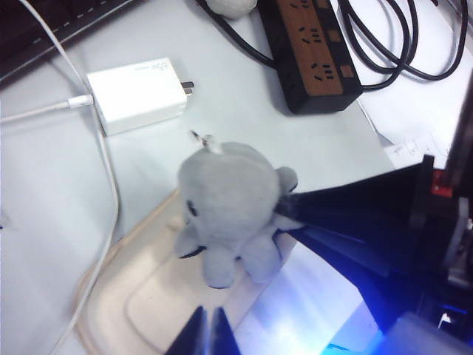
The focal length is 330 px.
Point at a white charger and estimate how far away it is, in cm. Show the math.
Pixel: (141, 92)
Edges: (96, 105), (180, 82)
Size in pixels = √((180 − 96)² + (105 − 82)²) = 87 px
Real size ≈ 6.8 cm
Depth = focal length × real size ÷ size in pixels = 330 × 6.8 ÷ 87 = 25.8 cm
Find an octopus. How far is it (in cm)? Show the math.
Pixel: (230, 200)
Edges: (183, 204), (288, 230)
Size in pixels = √((288 − 183)² + (230 − 204)²) = 108 px
Real size ≈ 5.9 cm
Depth = focal length × real size ÷ size in pixels = 330 × 5.9 ÷ 108 = 18.0 cm
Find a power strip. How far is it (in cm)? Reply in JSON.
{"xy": [310, 60], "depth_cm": 32.7}
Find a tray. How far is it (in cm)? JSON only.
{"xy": [148, 303], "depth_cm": 24.4}
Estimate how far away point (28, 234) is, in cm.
23.8
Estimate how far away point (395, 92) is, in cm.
40.7
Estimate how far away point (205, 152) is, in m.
0.179
